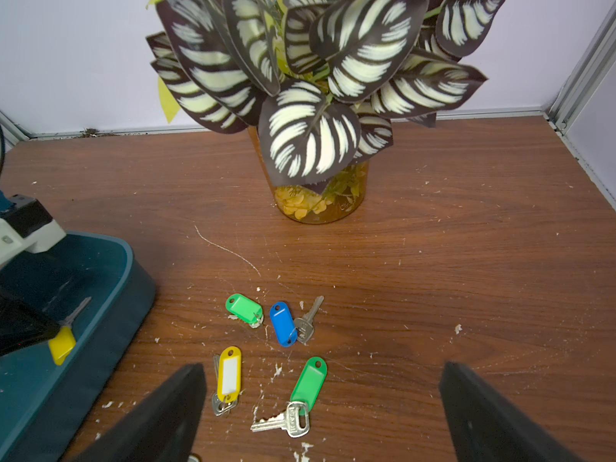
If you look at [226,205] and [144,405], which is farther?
[226,205]

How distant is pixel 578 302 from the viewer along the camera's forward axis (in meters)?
0.263

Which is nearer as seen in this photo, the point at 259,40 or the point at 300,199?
the point at 259,40

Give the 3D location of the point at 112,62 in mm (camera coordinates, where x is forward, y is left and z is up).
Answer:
(499, 369, 298)

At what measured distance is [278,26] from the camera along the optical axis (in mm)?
133

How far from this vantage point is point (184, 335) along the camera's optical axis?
0.990 ft

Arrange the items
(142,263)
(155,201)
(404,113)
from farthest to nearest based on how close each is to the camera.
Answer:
(155,201) > (142,263) > (404,113)

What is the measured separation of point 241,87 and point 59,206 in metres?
0.553

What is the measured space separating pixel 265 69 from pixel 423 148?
39.4 cm

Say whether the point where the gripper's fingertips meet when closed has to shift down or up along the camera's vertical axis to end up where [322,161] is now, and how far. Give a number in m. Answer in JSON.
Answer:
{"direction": "up", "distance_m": 0.087}

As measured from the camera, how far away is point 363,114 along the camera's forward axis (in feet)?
0.607

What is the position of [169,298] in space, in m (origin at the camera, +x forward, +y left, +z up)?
(0.335, 0.177, -0.081)

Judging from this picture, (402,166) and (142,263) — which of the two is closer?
(142,263)

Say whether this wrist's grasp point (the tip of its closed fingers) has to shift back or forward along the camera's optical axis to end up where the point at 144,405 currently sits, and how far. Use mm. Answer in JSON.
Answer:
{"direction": "back", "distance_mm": 25}

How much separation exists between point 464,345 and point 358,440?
13.3cm

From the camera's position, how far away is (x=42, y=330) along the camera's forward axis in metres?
0.281

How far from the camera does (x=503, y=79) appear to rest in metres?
0.447

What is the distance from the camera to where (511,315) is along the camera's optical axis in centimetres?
26.4

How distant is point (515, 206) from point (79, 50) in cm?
77.6

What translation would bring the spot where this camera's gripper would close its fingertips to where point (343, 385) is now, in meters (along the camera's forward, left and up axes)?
(0.153, -0.032, -0.088)

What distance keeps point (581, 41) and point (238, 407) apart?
0.680 m

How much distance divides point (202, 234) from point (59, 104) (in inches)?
19.68

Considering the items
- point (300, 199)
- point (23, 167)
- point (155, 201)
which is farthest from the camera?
point (23, 167)

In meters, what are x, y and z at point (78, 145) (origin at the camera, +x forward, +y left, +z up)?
(0.635, 0.551, 0.191)

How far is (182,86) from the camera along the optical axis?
150 millimetres

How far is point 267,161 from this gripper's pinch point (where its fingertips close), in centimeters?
10.3

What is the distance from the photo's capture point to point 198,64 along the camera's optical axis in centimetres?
12.8
